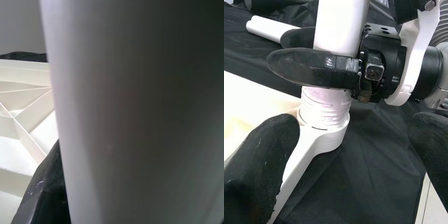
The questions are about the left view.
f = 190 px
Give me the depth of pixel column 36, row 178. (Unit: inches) I'd say 2.6 in.
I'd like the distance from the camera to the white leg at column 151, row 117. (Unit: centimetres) That's 5.4 cm.
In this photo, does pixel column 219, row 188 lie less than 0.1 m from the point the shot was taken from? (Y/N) Y.
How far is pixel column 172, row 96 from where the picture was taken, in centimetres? Its depth is about 5.1 cm.
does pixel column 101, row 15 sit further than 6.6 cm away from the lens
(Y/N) N.
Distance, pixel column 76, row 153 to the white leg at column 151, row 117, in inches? About 1.1 in apart.
